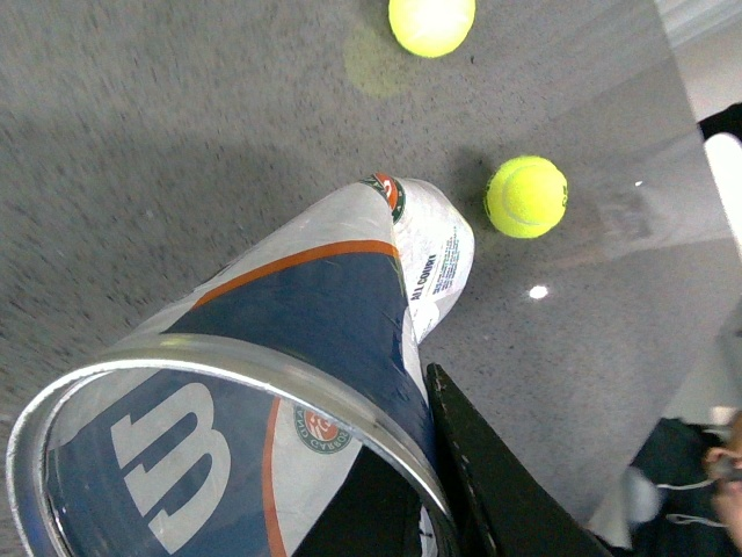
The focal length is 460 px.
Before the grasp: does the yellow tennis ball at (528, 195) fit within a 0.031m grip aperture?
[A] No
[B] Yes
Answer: [A] No
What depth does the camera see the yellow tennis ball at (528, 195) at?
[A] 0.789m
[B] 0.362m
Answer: [B] 0.362m
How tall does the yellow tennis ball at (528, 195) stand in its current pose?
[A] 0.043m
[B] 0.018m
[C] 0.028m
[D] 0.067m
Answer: [D] 0.067m
